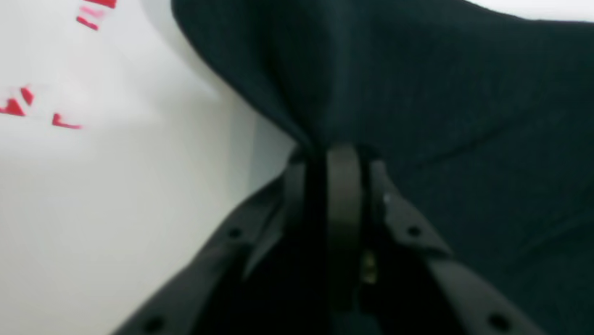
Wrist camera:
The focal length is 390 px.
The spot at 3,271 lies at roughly 118 millimetres from the camera.
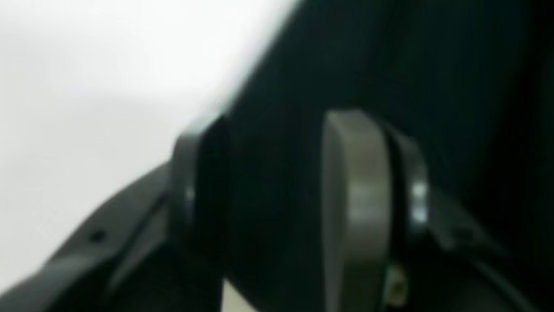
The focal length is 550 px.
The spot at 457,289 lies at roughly 78 millimetres from the camera.
